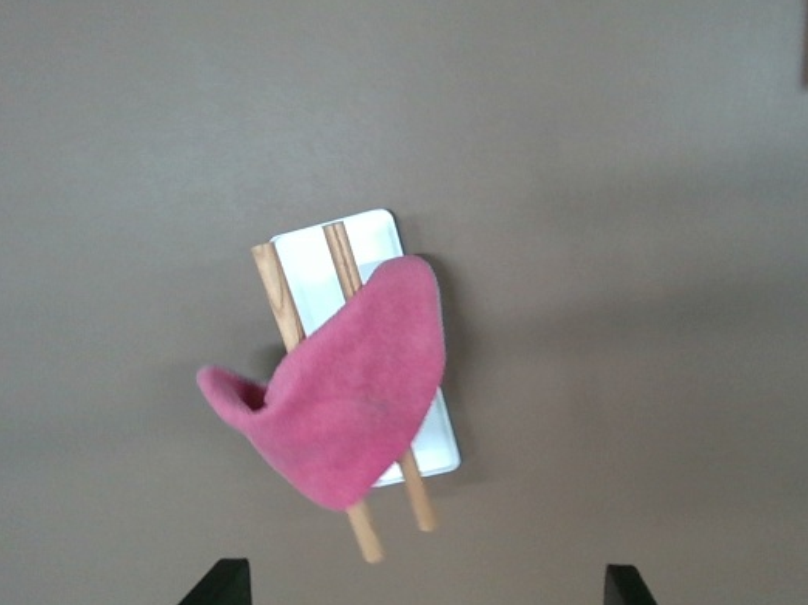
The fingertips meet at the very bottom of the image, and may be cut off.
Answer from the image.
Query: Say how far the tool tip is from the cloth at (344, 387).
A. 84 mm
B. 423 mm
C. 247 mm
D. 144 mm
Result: C
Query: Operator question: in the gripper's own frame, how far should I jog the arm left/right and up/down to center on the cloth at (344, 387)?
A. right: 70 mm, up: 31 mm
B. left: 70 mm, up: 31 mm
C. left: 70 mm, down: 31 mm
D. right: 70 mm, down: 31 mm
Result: B
